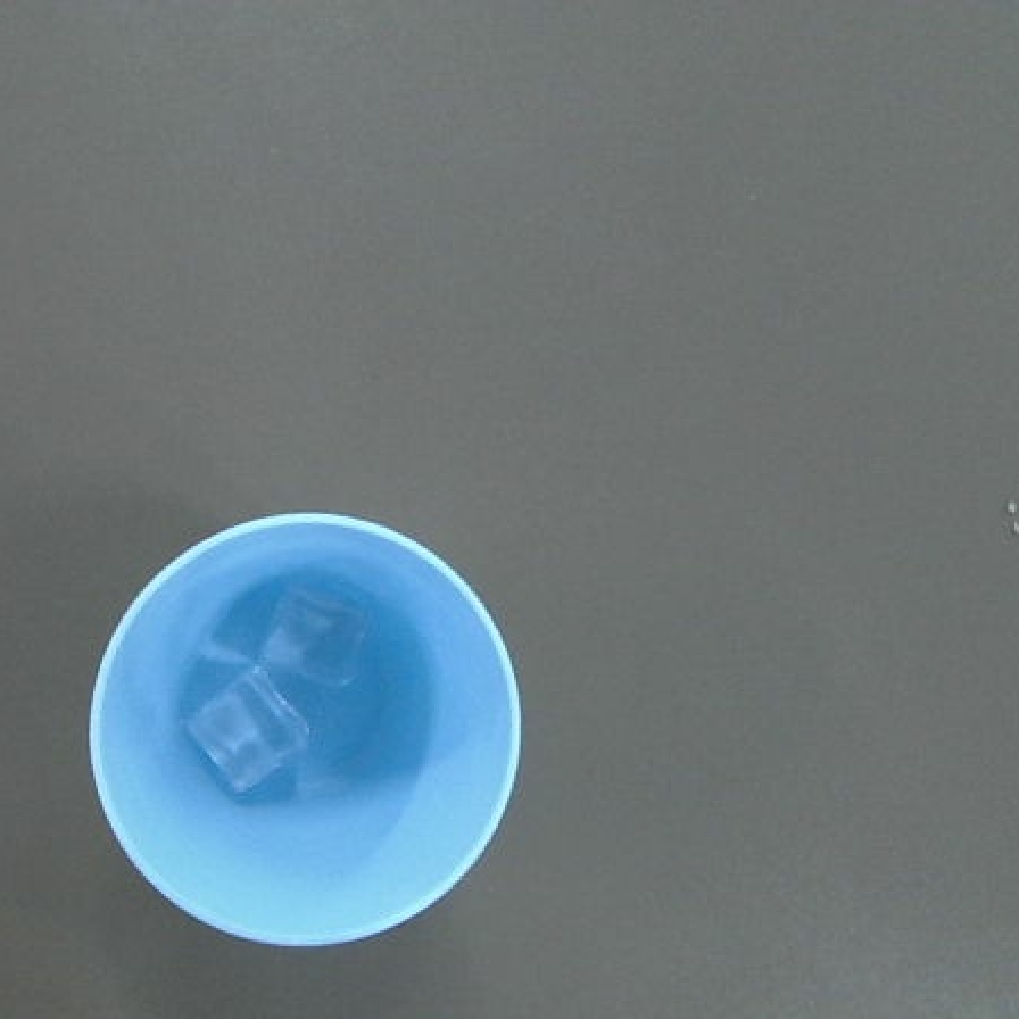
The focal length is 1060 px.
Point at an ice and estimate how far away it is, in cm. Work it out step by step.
Position in the image: (251, 733)
Edges: (219, 692), (279, 770)
Size in pixels = √((279 - 219)² + (770 - 692)²) = 98 px
Real size ≈ 2.4 cm
Distance = focal length × real size / size in pixels = 1060 × 2.4 / 98 = 26.0 cm
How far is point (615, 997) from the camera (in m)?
0.276
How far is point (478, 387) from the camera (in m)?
0.280
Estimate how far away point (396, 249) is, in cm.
28.0
